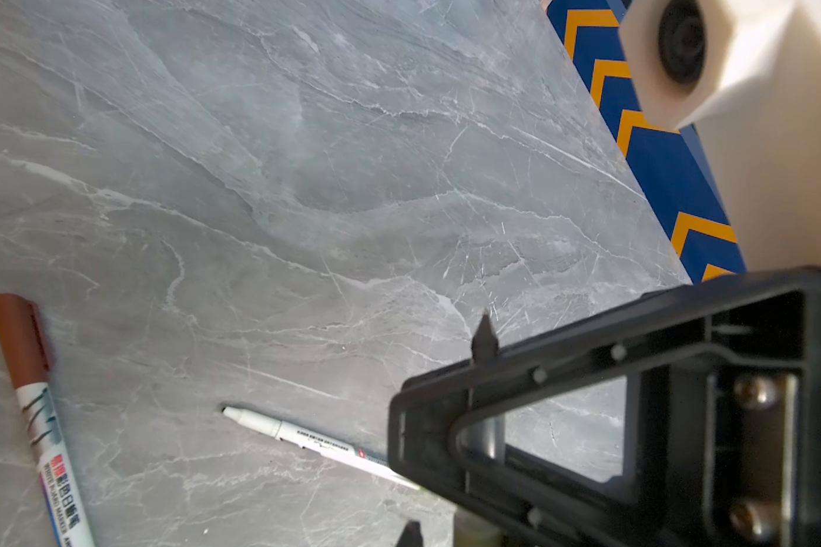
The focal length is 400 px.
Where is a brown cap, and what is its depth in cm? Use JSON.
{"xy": [25, 349], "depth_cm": 17.7}
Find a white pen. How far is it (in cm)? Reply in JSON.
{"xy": [284, 430], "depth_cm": 22.2}
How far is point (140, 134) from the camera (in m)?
0.237
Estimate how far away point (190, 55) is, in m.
0.268
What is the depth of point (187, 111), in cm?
25.5
